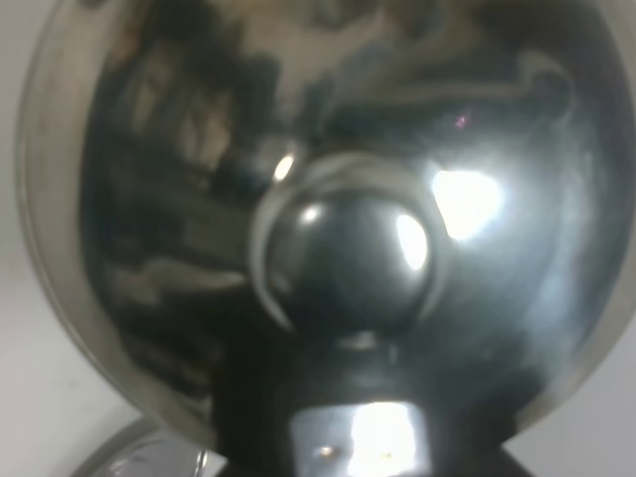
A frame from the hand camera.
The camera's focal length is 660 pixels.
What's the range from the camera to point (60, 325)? 8.8 in
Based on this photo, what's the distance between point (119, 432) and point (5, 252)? 4.4 in
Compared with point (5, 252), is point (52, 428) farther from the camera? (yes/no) yes
